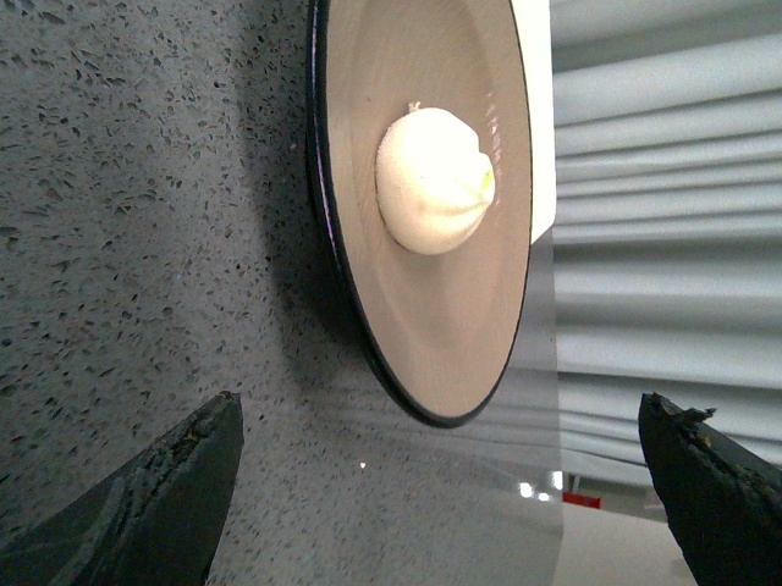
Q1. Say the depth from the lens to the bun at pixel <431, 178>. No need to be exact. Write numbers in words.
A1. one hundred seventy-four millimetres

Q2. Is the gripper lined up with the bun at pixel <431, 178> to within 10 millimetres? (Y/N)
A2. N

